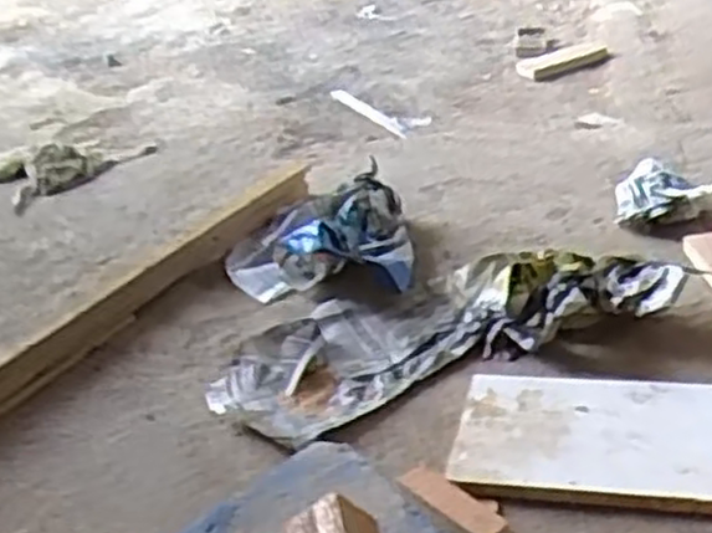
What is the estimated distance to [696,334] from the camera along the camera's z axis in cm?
88.1

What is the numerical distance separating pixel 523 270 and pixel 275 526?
0.395 metres

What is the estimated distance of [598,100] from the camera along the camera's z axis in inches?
57.37

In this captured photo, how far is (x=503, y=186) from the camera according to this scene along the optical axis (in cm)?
118.2

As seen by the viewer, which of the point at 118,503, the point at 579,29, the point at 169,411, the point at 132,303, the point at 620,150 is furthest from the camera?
the point at 579,29

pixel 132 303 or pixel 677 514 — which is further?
pixel 132 303

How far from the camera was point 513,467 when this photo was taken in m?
0.743

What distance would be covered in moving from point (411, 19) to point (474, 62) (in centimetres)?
27.5

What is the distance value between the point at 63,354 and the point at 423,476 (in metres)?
0.414

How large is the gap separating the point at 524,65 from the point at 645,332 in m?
0.777

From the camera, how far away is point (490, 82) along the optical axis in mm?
1575

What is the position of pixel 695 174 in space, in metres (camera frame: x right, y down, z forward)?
(0.415, -0.113, 1.130)

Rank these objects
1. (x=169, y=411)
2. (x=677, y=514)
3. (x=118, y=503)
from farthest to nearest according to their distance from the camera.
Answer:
(x=169, y=411), (x=118, y=503), (x=677, y=514)

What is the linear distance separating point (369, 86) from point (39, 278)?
67.0 cm

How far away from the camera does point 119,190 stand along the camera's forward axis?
130.3 cm

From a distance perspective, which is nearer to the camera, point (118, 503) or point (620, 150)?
point (118, 503)

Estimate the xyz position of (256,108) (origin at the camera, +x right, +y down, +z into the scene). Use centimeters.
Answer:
(-16.1, -25.8, 159.4)

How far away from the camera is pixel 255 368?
36.14 inches

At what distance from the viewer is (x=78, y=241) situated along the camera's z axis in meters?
1.200

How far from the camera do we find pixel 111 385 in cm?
95.1

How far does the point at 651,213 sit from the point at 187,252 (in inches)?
20.49

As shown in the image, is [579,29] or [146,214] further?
[579,29]

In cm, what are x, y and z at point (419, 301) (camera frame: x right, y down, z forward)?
(6.6, 3.6, 97.7)
